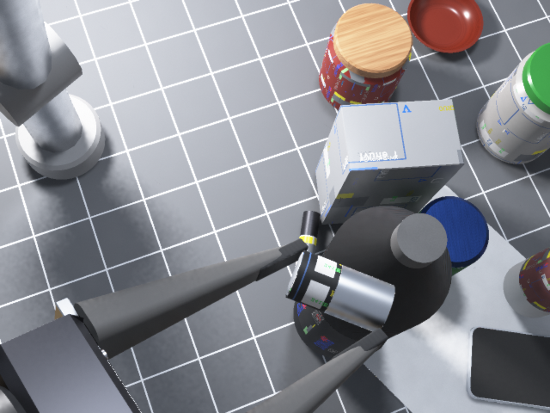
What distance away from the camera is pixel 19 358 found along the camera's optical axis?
0.247m

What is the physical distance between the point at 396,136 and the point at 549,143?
0.721 feet

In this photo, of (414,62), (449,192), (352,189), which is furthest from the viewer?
(414,62)

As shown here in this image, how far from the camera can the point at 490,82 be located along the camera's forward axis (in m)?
0.790

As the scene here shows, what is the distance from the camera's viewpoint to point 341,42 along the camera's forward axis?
67.5 centimetres

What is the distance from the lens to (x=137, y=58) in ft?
2.505

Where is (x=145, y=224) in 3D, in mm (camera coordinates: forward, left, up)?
(708, 135, -18)

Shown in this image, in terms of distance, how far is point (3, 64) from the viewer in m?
0.493

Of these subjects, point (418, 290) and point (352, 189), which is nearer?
point (418, 290)

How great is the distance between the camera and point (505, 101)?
68.6 cm

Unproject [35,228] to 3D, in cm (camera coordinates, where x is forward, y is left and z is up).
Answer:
(69.8, 24.7, -2.3)

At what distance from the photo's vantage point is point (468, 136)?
0.767 metres

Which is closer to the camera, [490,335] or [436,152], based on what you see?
[436,152]

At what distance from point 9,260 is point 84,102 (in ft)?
0.586

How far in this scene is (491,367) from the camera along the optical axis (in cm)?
68.1

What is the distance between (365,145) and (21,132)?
0.356 m

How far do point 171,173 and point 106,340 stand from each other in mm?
455
